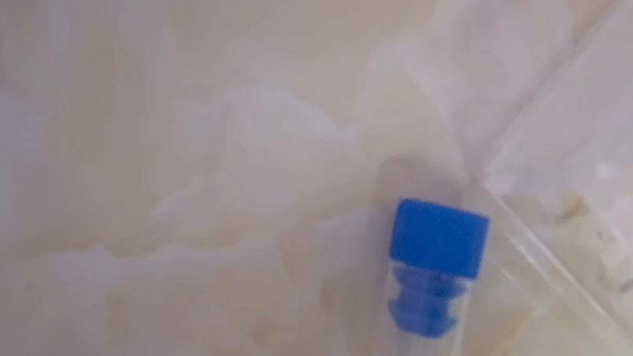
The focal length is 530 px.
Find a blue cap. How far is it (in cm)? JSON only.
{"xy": [436, 236], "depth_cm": 8.8}
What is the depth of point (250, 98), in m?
0.089
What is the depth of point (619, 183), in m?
0.103
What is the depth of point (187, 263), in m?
0.089
